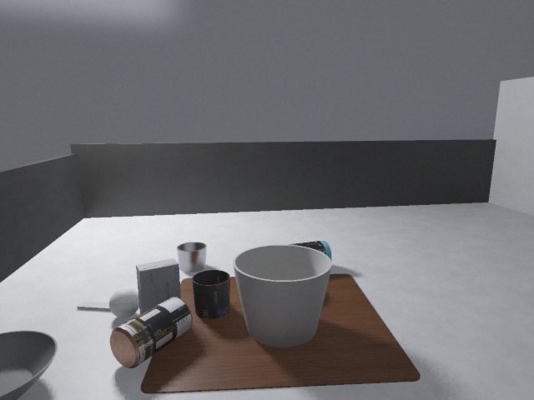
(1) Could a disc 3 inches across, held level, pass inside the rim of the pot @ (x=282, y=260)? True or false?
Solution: true
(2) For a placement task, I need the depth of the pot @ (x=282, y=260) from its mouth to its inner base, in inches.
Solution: 5
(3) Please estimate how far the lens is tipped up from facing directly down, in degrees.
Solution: 78
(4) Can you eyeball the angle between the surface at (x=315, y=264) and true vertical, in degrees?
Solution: 9
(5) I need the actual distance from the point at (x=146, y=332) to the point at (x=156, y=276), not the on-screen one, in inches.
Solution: 5
